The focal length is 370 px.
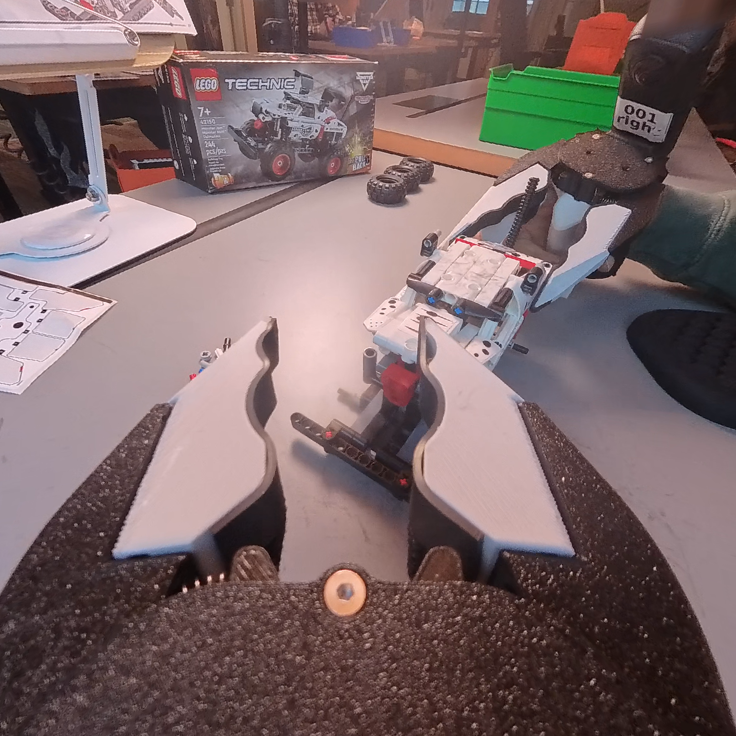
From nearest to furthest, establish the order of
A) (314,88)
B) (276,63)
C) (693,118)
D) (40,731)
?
(40,731) → (276,63) → (314,88) → (693,118)

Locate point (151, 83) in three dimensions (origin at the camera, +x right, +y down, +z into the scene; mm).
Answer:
(-860, -1126, 1398)

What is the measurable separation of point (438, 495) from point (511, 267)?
187 mm

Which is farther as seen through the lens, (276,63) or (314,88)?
(314,88)

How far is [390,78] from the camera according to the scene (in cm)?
341.6

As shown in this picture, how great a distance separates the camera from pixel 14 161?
2.092 m

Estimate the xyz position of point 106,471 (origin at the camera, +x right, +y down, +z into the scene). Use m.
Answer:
(-0.053, 0.021, 0.073)

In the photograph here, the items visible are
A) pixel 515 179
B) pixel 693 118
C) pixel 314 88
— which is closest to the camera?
pixel 515 179

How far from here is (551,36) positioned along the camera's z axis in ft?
12.896

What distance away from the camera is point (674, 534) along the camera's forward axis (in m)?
0.203

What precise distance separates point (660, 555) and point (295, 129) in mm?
578

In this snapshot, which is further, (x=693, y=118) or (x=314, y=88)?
(x=693, y=118)

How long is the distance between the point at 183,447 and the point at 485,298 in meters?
0.169

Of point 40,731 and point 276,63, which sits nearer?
point 40,731

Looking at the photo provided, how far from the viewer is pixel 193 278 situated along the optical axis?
0.339 meters

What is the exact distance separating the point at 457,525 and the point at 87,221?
0.481m

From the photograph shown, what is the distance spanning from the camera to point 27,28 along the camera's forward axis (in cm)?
24.2

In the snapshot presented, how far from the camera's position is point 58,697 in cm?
4.4

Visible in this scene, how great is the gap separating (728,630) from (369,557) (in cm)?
16.4

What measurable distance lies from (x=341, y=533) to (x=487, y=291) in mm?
151

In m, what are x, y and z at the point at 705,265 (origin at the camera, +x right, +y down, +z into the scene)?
(0.308, -0.095, 0.346)

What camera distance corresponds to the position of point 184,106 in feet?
1.391

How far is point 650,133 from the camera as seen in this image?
10.74 inches
